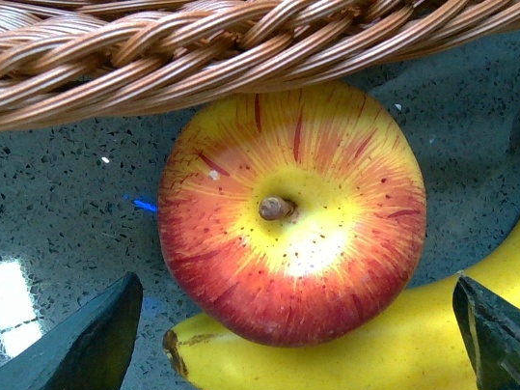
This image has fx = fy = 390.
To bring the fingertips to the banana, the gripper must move 4.0 cm to the right, 3.9 cm down and 0.7 cm forward.
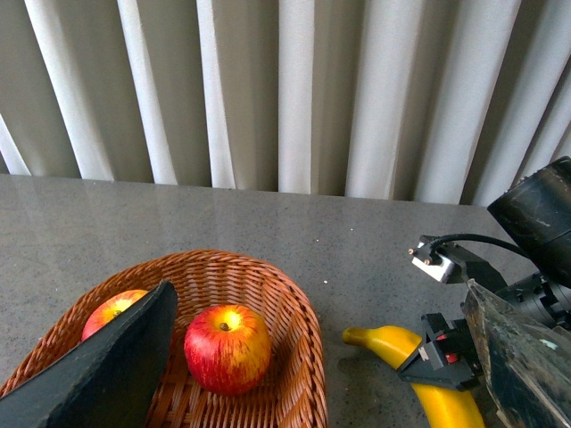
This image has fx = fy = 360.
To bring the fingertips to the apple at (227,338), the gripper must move 5.6 cm to the left, 15.7 cm down and 12.2 cm forward.
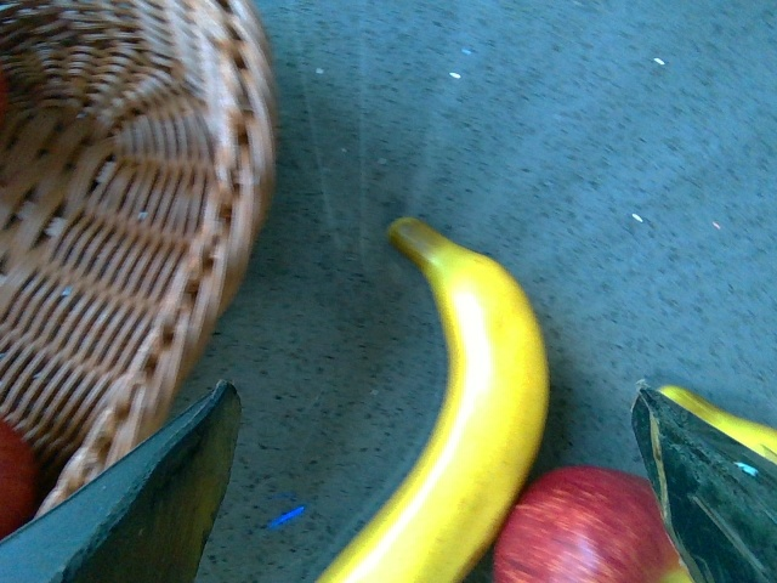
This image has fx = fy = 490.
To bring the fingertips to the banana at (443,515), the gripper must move 1.1 cm to the right, 8.6 cm down and 3.5 cm forward.
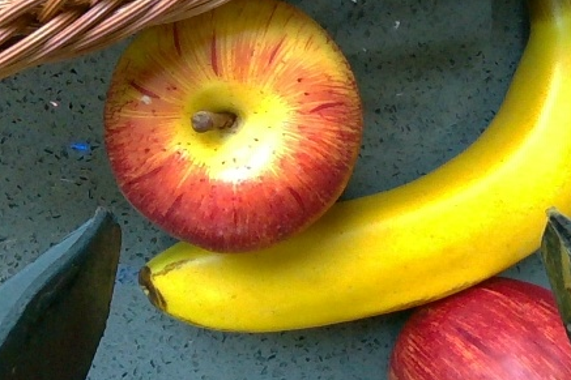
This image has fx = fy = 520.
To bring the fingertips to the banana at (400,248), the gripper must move 3.1 cm to the right, 5.3 cm down and 5.0 cm forward.
